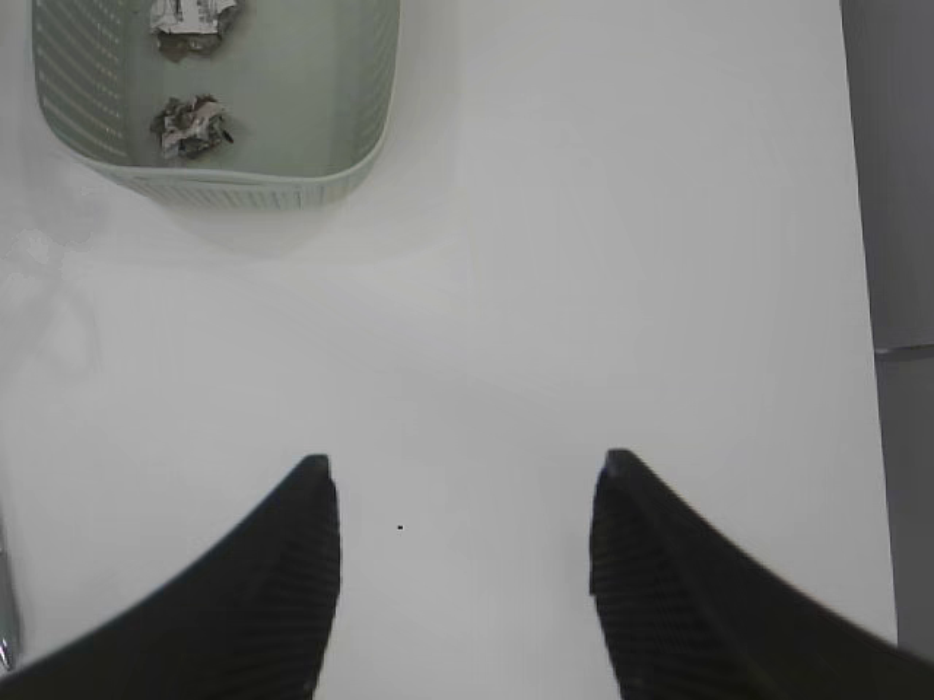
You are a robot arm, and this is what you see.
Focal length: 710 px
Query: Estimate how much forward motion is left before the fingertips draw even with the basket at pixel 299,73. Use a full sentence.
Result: To be level with the basket at pixel 299,73, the gripper must still advance 34.0 centimetres.
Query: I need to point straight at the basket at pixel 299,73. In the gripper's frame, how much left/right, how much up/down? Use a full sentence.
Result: In gripper coordinates, pointing the fingers straight at the basket at pixel 299,73 calls for a shift of 8.8 centimetres left and 3.2 centimetres up.
